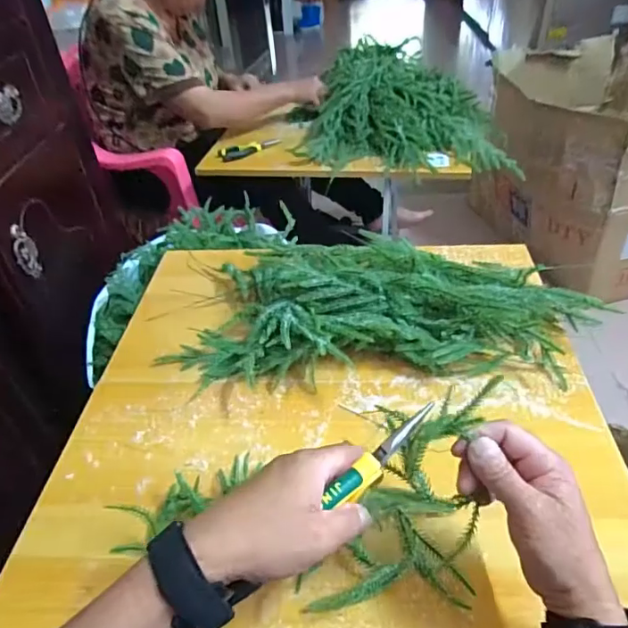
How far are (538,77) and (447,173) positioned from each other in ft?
2.703

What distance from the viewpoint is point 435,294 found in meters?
0.633

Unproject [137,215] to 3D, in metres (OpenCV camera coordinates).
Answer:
(-0.467, -0.262, 1.343)

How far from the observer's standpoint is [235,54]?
2.374 m

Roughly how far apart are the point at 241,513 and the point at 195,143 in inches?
43.27

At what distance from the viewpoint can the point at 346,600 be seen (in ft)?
1.372

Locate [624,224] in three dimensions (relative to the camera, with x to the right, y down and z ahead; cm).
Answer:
(76.7, -22.1, 124.9)

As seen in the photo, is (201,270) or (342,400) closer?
(342,400)

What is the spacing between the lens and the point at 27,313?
2.517 feet

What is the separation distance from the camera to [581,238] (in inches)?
50.87

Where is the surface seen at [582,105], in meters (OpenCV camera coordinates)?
(0.930, -0.721, 1.751)

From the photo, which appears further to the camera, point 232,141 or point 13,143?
point 232,141

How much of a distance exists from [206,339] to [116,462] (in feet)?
0.600

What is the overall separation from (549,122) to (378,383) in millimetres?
969

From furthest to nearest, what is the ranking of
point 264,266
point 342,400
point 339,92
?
point 339,92 → point 264,266 → point 342,400

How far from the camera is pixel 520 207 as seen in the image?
4.738 feet

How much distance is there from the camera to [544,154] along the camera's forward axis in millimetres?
1274

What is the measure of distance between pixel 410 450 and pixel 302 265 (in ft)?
1.041

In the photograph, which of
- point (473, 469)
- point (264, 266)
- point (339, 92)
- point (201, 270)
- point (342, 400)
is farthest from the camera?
point (339, 92)

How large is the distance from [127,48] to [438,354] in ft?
3.025

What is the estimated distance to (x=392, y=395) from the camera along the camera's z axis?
0.601m

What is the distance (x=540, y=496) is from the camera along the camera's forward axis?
13.21 inches

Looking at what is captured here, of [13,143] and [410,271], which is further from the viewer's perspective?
[13,143]
